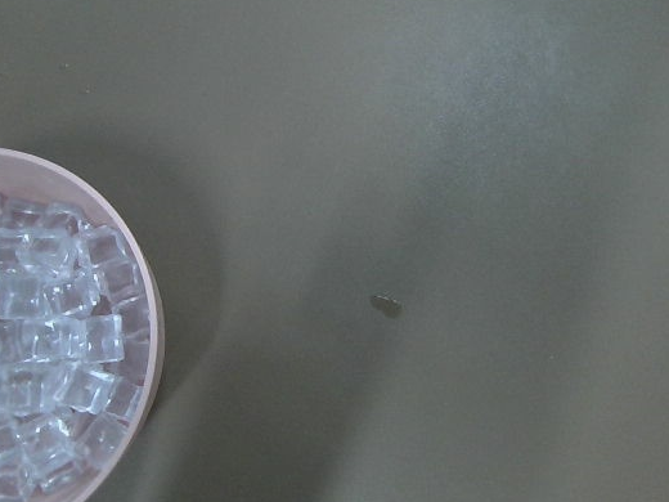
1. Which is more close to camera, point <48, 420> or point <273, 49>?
Point <48, 420>.
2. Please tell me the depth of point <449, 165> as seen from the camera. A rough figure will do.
Approx. 0.40 m.
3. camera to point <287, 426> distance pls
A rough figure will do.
Approx. 0.37 m.
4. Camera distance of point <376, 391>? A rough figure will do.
Approx. 0.38 m.
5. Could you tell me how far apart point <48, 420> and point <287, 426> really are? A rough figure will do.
Approx. 0.14 m.
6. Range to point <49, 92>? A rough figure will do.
Approx. 0.42 m.
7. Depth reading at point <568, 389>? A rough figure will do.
Approx. 0.37 m.
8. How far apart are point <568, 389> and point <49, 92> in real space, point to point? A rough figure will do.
Approx. 0.40 m.
